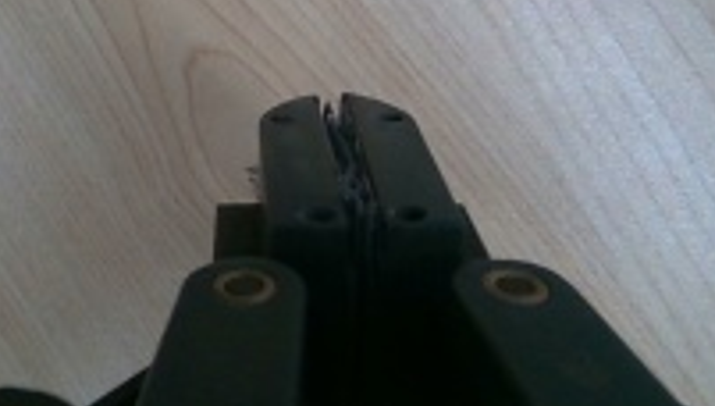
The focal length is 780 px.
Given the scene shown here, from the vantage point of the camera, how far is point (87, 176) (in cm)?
17.1

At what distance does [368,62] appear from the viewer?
0.555 feet

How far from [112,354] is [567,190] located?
11.0 cm

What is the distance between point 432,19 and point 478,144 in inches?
1.14

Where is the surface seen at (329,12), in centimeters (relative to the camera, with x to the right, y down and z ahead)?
(-0.6, -4.2, 16.6)

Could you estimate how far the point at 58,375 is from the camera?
7.09 inches

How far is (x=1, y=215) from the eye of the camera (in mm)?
172

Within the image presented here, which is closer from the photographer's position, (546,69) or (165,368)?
(165,368)

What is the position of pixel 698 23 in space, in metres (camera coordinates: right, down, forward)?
(0.072, -0.039, 0.170)

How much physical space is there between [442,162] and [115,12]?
0.080 m

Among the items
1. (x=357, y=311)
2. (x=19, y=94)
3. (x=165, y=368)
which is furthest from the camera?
(x=19, y=94)

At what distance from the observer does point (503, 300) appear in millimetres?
74

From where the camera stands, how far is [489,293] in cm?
7.5

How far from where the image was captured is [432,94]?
0.171 metres

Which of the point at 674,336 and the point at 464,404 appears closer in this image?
the point at 464,404

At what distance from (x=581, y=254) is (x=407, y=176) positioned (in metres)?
0.097

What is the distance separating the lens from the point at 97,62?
0.546 ft

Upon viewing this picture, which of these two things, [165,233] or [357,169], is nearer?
[357,169]

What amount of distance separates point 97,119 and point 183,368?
12.0 cm

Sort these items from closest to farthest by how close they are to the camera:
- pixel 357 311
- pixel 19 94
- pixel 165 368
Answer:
1. pixel 165 368
2. pixel 357 311
3. pixel 19 94

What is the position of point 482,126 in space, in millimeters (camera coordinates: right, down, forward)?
(27, -17, 173)

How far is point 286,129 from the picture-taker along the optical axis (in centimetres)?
11.5

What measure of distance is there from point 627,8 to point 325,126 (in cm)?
8.4
